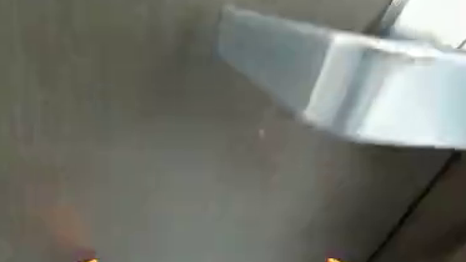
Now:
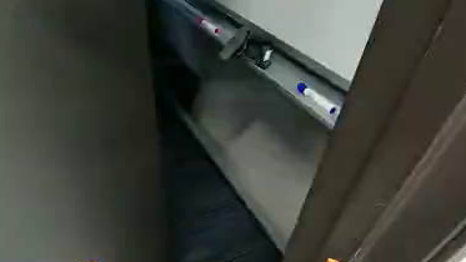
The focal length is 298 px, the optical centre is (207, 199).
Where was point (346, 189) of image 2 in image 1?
out of view
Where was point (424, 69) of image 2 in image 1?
out of view
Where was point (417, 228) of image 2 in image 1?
out of view
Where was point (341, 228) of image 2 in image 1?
out of view
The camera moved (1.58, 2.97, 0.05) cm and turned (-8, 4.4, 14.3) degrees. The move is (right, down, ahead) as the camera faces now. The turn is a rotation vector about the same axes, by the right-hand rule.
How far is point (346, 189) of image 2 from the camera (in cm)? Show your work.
In image 1: out of view, so can't triangulate
Estimated depth ≈ 26.8 cm
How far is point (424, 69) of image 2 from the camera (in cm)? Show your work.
In image 1: out of view, so can't triangulate
Estimated depth ≈ 18.0 cm
